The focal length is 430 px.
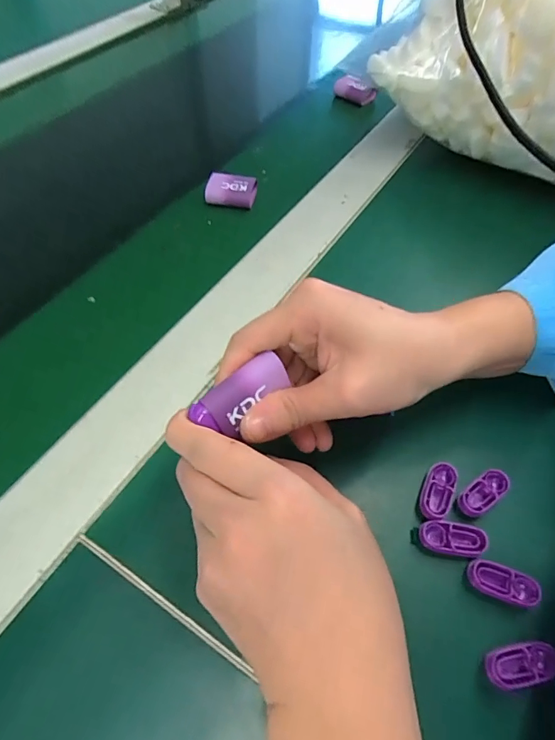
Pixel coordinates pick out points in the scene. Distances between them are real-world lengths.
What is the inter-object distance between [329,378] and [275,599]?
9.3 centimetres

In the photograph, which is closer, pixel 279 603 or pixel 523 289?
pixel 279 603

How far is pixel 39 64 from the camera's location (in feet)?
1.874

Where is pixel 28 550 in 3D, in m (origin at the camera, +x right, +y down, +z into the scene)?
(-0.128, 0.093, 0.221)

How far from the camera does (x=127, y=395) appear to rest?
27.4cm

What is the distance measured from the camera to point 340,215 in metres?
0.388

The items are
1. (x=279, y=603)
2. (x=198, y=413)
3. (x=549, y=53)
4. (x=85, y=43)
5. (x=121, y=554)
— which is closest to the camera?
(x=279, y=603)

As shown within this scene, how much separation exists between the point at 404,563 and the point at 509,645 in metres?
0.057

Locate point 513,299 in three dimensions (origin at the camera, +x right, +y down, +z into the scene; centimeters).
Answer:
(13.0, -3.9, 23.6)

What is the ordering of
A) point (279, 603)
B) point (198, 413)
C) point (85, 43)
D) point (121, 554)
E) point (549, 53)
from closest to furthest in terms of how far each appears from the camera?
point (279, 603) → point (198, 413) → point (121, 554) → point (549, 53) → point (85, 43)

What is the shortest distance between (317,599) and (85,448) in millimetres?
165

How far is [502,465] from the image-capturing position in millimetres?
269

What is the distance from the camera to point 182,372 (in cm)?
28.8

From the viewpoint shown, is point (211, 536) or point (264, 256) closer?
point (211, 536)

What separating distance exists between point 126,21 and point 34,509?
69.3cm

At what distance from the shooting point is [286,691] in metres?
0.151

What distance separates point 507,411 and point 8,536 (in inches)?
11.98

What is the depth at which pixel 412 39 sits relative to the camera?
0.354 metres

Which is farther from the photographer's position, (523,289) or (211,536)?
(523,289)

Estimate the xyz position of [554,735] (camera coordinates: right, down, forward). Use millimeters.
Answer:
(125, 165, 194)

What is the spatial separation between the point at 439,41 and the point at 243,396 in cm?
34.0

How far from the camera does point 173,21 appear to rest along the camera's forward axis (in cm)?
61.1

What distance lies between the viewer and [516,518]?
249mm
